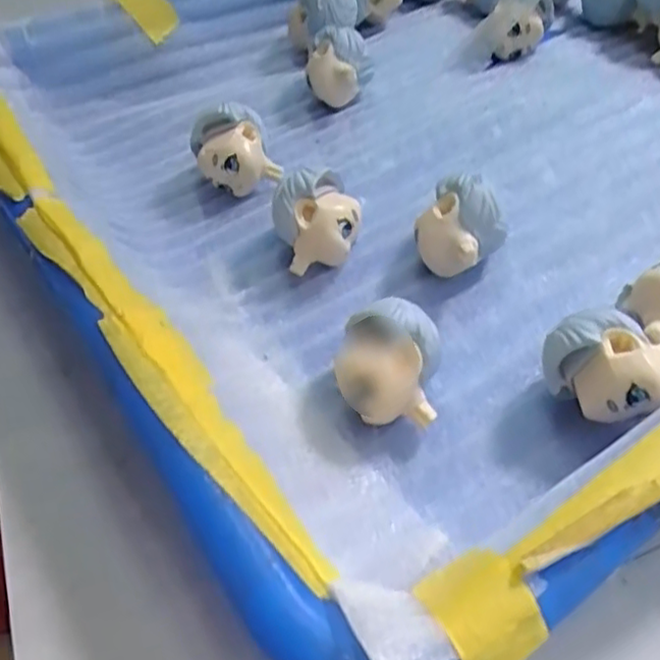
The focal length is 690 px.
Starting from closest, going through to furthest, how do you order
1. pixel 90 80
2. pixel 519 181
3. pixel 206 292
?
1. pixel 206 292
2. pixel 519 181
3. pixel 90 80

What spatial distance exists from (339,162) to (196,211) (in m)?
0.05

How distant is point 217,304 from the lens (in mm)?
185

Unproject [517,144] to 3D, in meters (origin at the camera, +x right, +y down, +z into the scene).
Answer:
(0.062, -0.061, 0.227)

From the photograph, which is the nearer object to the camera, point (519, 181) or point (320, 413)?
point (320, 413)

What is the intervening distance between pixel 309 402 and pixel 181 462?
4.3 cm

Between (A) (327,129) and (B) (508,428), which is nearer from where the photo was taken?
(B) (508,428)

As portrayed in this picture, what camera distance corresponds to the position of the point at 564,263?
0.639 feet

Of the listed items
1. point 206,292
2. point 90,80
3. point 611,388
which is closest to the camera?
point 611,388

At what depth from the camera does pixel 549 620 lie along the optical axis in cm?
11.0

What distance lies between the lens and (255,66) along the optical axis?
0.901 ft

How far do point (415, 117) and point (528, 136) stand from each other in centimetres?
3.8

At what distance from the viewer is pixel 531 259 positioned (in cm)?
19.6

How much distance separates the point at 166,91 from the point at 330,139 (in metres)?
0.07

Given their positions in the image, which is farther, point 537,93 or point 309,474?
point 537,93

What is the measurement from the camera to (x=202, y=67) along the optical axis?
0.27 metres

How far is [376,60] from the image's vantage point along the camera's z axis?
0.24 meters

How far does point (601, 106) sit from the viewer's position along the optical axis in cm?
23.9

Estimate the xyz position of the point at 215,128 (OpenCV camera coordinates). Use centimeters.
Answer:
(-3.5, -6.1, 20.9)

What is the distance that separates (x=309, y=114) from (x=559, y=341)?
5.34 inches

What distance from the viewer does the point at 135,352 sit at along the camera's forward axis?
0.14 meters

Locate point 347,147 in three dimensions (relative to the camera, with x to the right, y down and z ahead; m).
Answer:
(0.006, -0.061, 0.230)

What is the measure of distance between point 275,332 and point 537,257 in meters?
0.08
